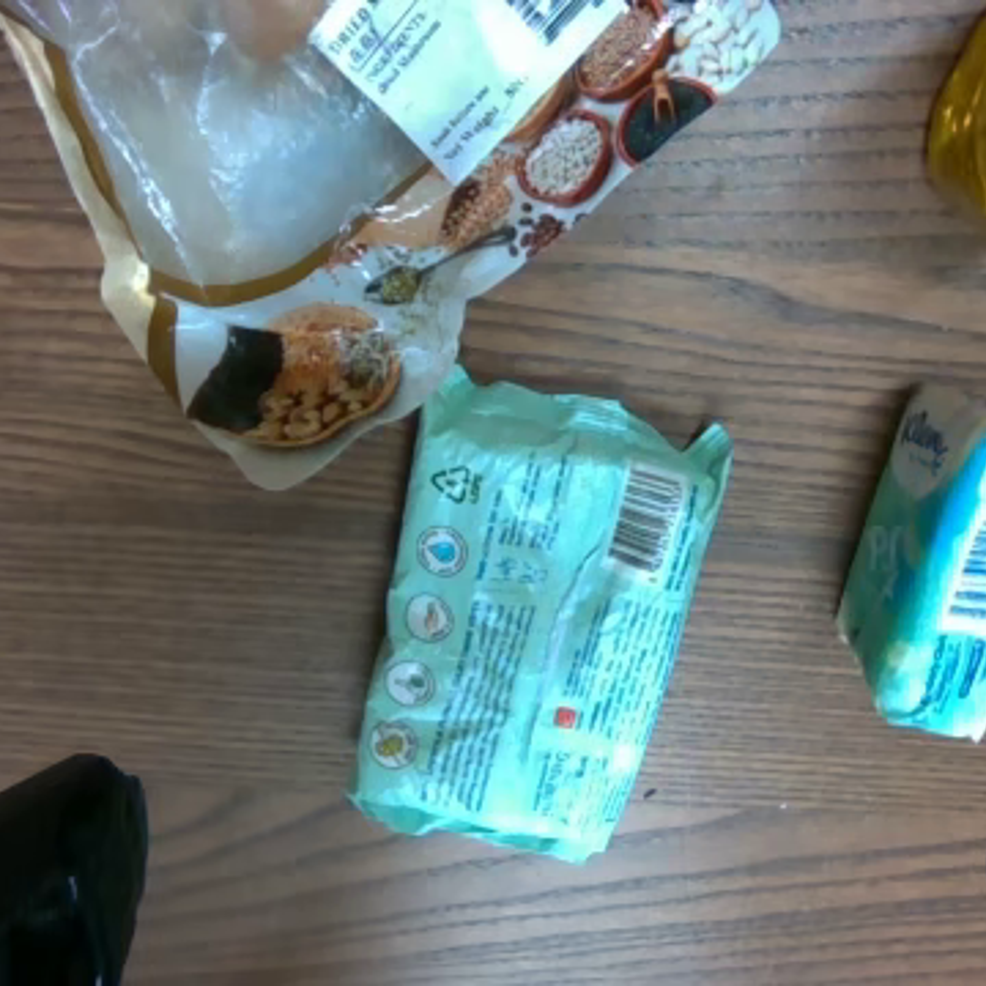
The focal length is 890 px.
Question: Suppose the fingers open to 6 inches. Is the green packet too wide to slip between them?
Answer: No

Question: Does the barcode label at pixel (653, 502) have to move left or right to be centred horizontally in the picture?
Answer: left

